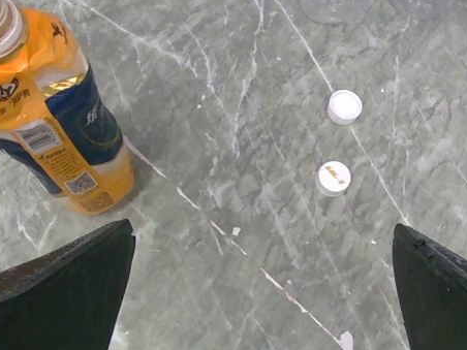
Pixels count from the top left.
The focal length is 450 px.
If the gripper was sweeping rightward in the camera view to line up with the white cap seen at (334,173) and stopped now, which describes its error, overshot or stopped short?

stopped short

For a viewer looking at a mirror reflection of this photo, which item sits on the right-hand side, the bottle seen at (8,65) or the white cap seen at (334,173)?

the bottle

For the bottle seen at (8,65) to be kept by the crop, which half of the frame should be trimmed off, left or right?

right

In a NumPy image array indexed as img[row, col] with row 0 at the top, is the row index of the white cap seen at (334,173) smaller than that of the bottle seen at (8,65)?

no

